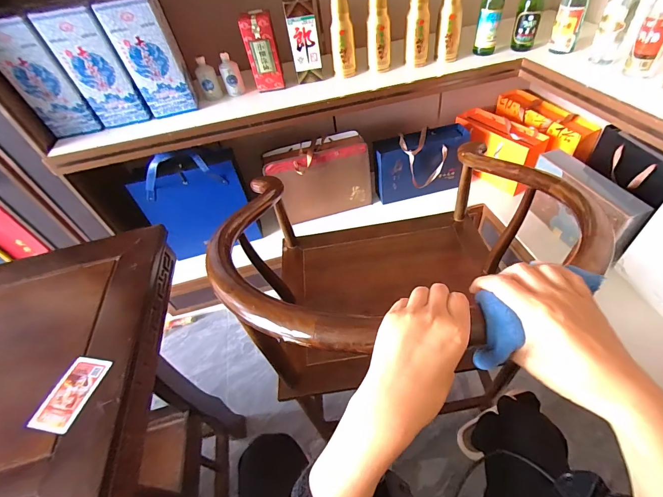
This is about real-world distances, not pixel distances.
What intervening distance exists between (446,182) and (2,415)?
127.3cm

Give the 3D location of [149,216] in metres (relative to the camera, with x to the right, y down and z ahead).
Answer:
(-0.605, -0.110, 1.123)

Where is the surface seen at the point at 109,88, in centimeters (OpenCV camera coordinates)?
(-57.9, -42.4, 87.4)

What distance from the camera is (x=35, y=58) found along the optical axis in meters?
0.810

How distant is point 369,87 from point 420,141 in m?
0.286

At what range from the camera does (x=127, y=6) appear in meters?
0.779

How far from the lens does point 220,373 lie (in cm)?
117.3

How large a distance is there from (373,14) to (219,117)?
1.775ft

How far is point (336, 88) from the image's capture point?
1013mm

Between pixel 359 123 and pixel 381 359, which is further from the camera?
pixel 359 123

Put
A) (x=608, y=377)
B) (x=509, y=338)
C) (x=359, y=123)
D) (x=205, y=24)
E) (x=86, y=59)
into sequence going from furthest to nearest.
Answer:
(x=359, y=123), (x=205, y=24), (x=86, y=59), (x=509, y=338), (x=608, y=377)

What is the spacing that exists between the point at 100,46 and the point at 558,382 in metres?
1.114

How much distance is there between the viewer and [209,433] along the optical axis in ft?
2.951

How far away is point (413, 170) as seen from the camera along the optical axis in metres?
1.207

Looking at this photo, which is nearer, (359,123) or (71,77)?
(71,77)

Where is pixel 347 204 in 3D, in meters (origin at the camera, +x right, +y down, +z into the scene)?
(0.070, -0.183, 1.311)

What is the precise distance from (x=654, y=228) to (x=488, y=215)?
50.9 cm

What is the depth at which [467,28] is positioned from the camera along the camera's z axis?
110.2 centimetres

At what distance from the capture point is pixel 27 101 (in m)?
0.867

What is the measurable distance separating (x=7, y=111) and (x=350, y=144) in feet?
3.044

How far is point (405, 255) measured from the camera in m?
0.886

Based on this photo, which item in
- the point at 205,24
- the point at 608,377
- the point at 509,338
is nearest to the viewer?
the point at 608,377

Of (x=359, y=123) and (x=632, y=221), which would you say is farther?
(x=359, y=123)
